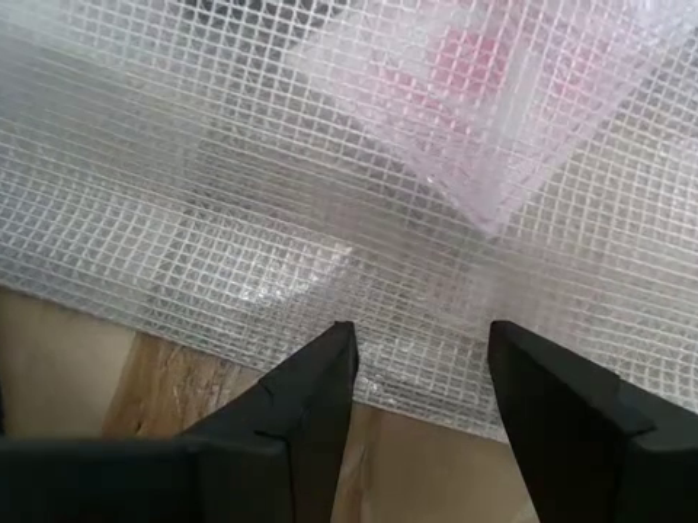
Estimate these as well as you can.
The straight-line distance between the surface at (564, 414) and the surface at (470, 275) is 0.046m.
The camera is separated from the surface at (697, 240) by 0.111m.
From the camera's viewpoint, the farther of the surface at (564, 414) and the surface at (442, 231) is the surface at (442, 231).
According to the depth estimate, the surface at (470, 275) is 0.111m from the camera.
